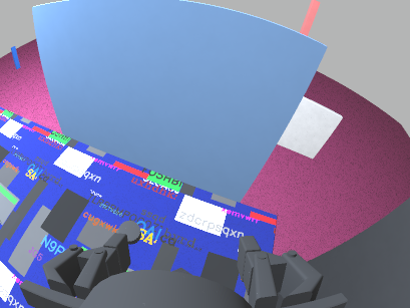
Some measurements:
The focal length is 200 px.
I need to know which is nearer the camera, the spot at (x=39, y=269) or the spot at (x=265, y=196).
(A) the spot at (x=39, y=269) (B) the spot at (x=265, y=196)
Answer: A
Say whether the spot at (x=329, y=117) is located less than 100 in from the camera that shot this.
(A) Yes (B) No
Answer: A
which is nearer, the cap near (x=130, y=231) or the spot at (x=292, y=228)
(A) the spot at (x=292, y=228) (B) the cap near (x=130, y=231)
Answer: B
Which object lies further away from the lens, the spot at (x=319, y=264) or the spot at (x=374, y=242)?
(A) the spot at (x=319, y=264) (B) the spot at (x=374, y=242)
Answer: A
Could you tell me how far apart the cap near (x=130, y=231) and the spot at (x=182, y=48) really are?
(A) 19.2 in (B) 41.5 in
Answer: A
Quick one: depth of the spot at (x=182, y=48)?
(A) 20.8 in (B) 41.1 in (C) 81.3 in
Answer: A
